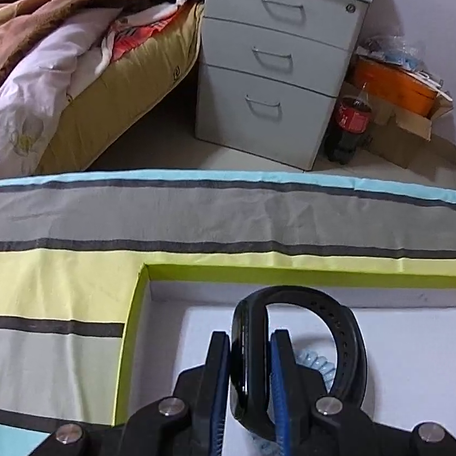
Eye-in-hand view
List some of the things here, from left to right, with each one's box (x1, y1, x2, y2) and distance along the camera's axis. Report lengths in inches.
- cola bottle: [324, 84, 372, 165]; 37.1 in
- orange box: [353, 57, 437, 117]; 35.4 in

